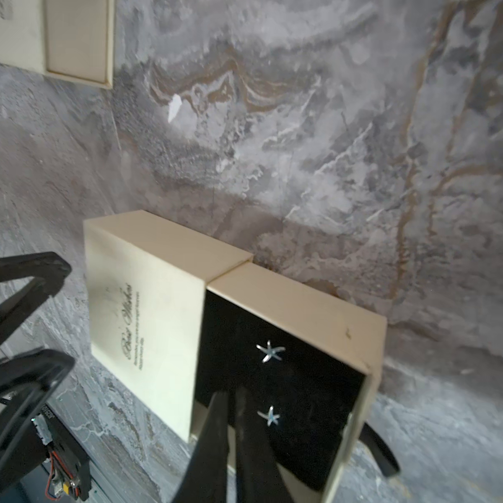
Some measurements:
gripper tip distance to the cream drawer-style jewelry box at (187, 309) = 3.6 cm
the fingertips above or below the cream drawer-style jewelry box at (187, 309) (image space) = below
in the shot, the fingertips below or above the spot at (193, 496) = above
